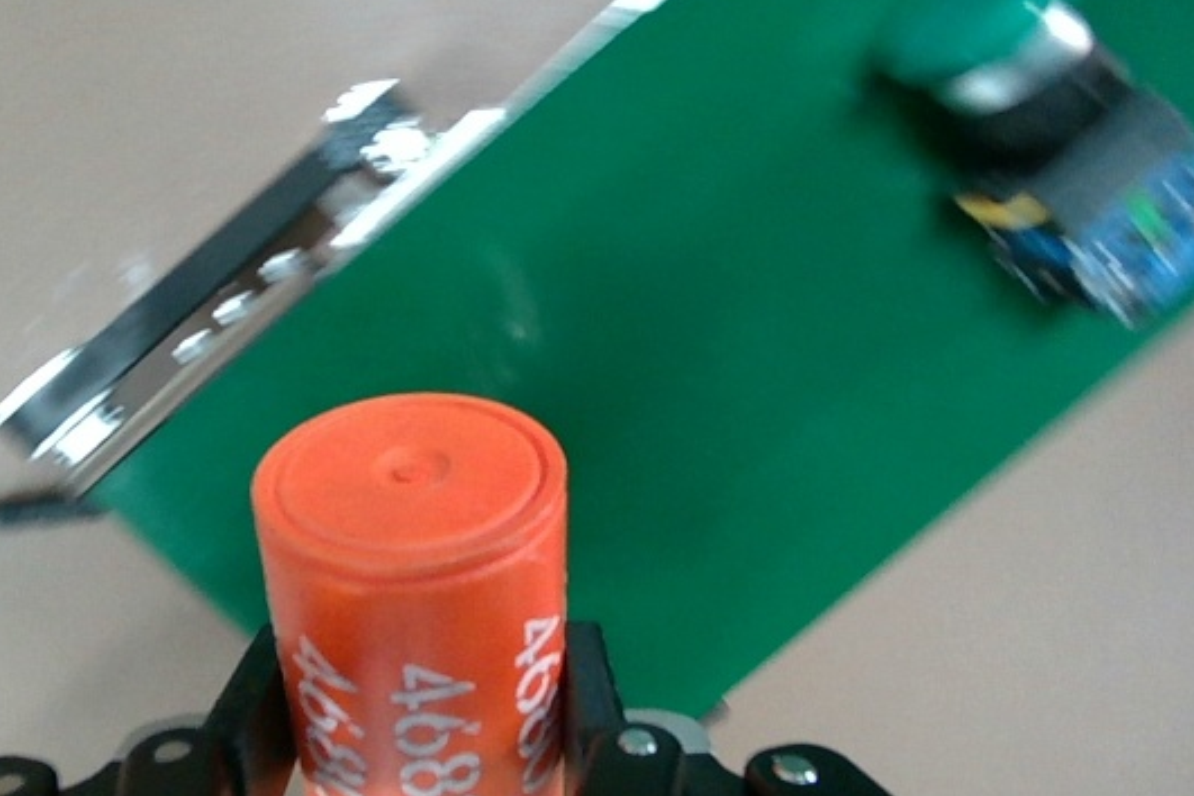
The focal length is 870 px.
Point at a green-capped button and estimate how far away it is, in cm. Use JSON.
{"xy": [977, 14], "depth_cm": 18.3}
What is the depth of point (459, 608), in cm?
11.4
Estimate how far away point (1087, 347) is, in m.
0.209
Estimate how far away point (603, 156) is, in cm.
19.5
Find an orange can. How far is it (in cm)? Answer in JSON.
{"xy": [412, 511], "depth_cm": 12.0}
